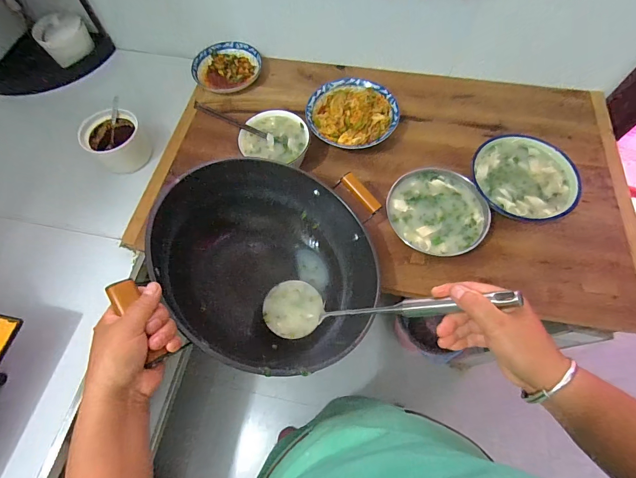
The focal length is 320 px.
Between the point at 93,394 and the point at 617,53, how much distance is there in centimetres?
113.9

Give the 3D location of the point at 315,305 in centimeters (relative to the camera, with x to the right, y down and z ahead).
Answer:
(-0.4, 10.8, 52.2)

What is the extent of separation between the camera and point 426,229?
59.0 centimetres

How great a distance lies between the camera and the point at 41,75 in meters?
0.872

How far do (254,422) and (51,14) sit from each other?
4.418 ft

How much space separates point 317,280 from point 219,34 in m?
0.883

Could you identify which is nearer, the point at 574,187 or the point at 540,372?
the point at 540,372

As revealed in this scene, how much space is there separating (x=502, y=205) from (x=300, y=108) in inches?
19.12

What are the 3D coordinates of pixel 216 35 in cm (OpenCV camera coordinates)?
(-32.2, -64.2, 102.5)

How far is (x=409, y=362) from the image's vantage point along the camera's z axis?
1.103 meters

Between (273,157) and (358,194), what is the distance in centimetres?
19.2

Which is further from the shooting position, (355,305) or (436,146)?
(436,146)

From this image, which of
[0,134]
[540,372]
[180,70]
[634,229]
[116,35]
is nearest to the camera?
[540,372]

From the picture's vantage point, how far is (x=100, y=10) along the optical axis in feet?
2.883

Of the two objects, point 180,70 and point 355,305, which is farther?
point 180,70

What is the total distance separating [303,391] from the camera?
47.15 inches

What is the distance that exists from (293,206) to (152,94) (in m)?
0.760

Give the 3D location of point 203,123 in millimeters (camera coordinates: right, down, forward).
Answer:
(-279, -284, 795)

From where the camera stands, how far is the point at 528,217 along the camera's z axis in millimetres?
592

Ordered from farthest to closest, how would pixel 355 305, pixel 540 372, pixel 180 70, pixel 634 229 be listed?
1. pixel 180 70
2. pixel 634 229
3. pixel 355 305
4. pixel 540 372

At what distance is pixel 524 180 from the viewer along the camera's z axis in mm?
615

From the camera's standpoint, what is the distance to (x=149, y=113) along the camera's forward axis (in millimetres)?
1053

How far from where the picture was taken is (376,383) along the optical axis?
115.7cm
